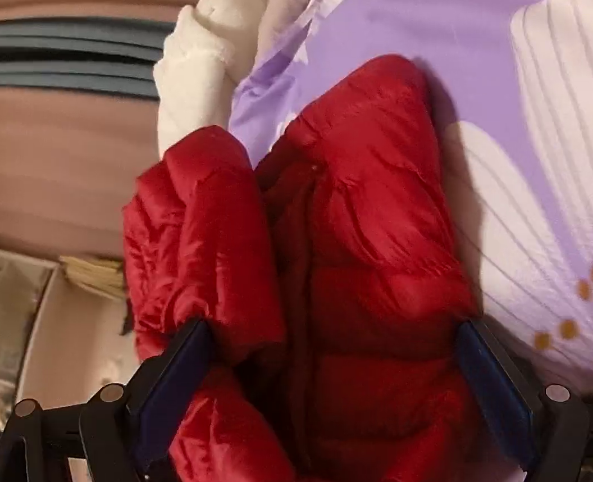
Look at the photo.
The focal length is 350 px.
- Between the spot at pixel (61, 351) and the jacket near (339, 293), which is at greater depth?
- The spot at pixel (61, 351)
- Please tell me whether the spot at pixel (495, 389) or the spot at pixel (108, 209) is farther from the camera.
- The spot at pixel (108, 209)
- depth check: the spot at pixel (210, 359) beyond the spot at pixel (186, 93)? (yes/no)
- No
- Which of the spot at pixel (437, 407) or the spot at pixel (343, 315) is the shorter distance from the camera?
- The spot at pixel (437, 407)
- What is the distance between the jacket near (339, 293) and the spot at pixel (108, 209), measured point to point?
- 67 inches
